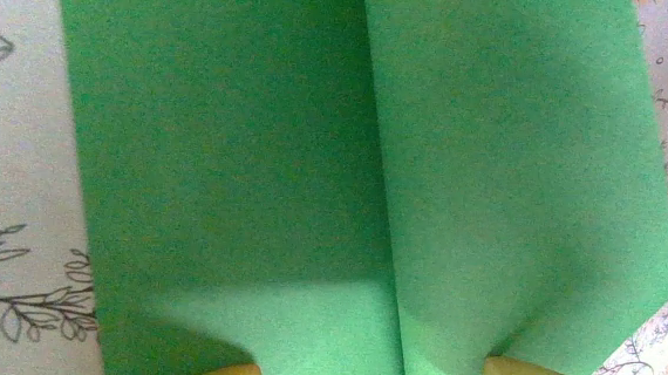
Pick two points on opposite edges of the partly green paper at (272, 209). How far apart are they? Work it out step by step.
Real size ≈ 5.4 cm
Edges: (88, 229), (384, 198)
Apparent size = sqrt((384 - 88)^2 + (229 - 198)^2) = 298 px
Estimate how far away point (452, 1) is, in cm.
7.6
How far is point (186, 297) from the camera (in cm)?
7.8
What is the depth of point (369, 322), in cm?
10.6
